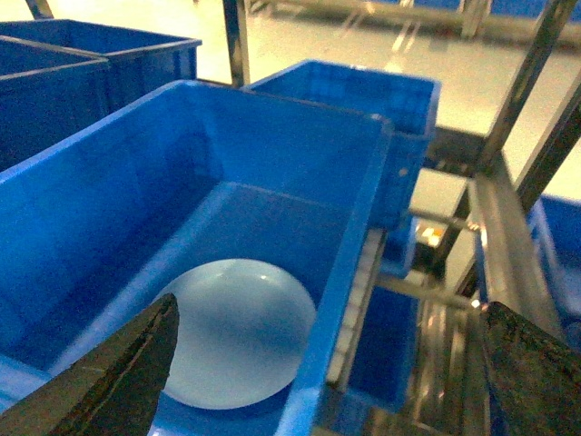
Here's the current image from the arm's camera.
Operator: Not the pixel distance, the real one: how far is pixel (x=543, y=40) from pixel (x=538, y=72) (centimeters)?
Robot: About 5.8 centimeters.
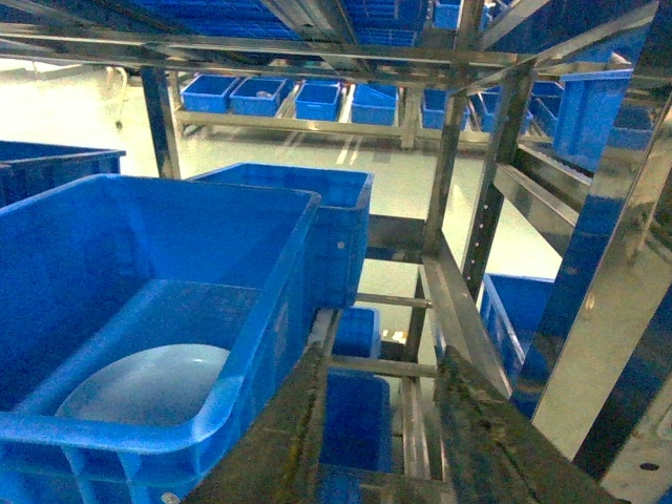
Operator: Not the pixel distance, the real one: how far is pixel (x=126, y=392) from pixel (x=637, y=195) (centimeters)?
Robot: About 46.8 centimeters.
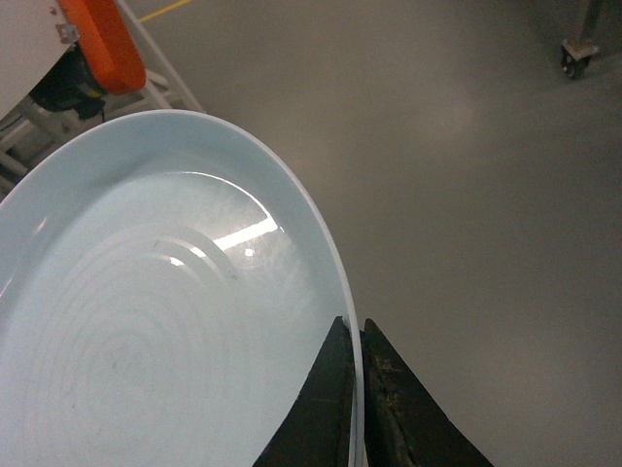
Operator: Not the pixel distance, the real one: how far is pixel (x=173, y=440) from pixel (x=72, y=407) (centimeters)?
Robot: About 4.6 centimeters.
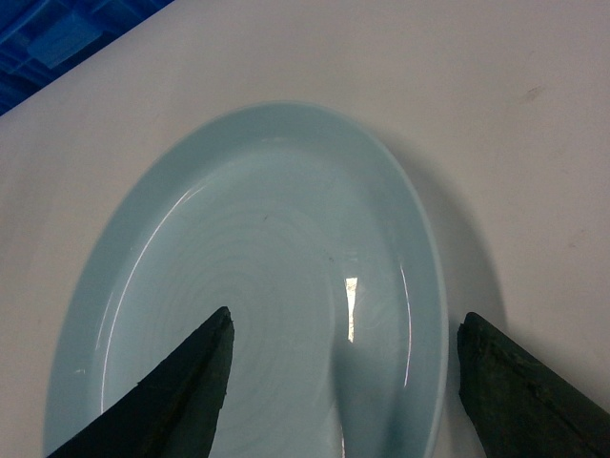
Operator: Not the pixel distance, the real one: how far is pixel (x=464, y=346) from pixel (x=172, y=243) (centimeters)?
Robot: About 14.7 centimeters.
